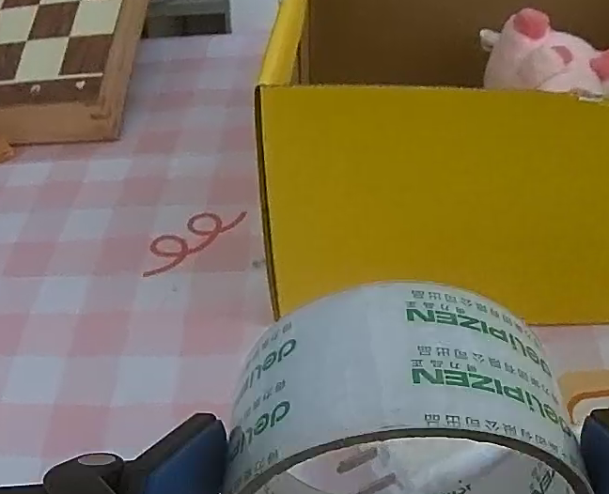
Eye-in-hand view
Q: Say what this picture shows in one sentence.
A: A gripper is at a roll of clear tape in front of an open yellow box on a table with a pink checked cloth.
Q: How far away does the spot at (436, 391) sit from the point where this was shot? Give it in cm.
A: 11.9 cm
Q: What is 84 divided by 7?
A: 84 divided by 7 is 12.
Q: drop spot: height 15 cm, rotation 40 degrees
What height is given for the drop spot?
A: The height given for the drop spot is 15 cm.
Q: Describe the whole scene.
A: A table is covered with a pink and white checked cloth that has a red squiggle printed on it. An open yellow cardboard box holds a pink soft toy, and a wooden checkered board sits at the upper left. In front, a roll of tape with green lettering is between the dark gripper fingers.
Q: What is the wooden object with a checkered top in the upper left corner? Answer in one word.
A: Chessboard
